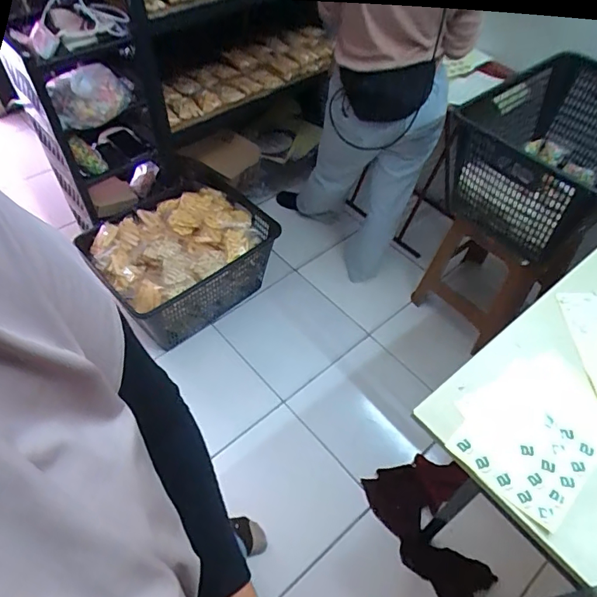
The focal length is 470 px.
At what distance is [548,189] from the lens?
1132 mm

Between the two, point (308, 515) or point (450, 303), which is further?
point (450, 303)

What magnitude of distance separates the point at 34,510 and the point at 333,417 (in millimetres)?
1322

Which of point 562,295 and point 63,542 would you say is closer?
point 63,542

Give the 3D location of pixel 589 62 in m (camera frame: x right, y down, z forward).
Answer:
(0.737, -0.599, 1.191)

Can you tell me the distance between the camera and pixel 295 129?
1.928m

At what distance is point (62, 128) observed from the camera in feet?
3.995

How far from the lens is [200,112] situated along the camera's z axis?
1442 mm

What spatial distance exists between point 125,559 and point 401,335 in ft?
5.259

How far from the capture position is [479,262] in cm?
176.4

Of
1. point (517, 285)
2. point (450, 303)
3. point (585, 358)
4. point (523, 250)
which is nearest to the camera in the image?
point (585, 358)

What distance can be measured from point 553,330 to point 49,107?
48.41 inches

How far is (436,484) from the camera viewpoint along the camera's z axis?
4.365 feet

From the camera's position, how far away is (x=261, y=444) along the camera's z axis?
4.828 ft

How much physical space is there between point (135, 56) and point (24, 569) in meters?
1.282

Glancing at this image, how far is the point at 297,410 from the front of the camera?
1498 millimetres

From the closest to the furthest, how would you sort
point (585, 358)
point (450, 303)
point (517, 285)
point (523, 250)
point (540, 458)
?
point (540, 458), point (585, 358), point (523, 250), point (517, 285), point (450, 303)

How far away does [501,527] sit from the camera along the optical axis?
3.834 feet

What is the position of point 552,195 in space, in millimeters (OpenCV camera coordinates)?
(613, -248, 1134)

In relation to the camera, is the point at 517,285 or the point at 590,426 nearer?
the point at 590,426

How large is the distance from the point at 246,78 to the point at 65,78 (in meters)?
0.584

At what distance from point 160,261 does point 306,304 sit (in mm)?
621

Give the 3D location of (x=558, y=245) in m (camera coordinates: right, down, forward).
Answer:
(0.700, -0.143, 1.267)
